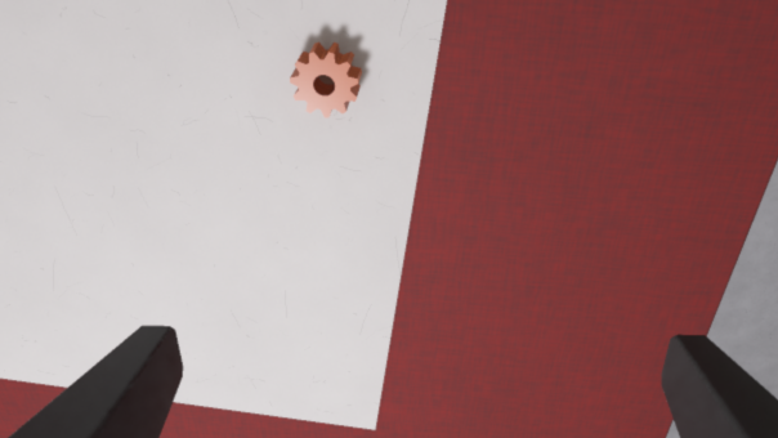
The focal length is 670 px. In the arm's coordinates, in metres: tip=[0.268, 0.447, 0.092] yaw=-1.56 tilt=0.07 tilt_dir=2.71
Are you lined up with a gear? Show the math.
Gear: pixel (320, 89)
Where the gripper would land: (439, 48)
Gap right in the picture ~ -0.051 m
Gap up in the picture ~ -0.016 m
Picture right, in the arm's axes = (cos(yaw), sin(yaw)) = (cos(-1.56), sin(-1.56)) = (0.011, -1.000)
Picture up, in the arm's axes = (-sin(yaw), cos(yaw)) = (1.000, 0.011)
Move = gap right * picture right + gap up * picture up = -0.051 * (0.011, -1.000) + (-0.016) * (1.000, 0.011) = (-0.017, 0.051) m
Target = tip + move = (0.268, 0.447) + (-0.017, 0.051) = (0.251, 0.498) m
Length of the move = sqrt((-0.017)**2 + 0.051**2) = 0.054 m
Lined up (within 0.02 m)? 0.054 >= 0.02, so no
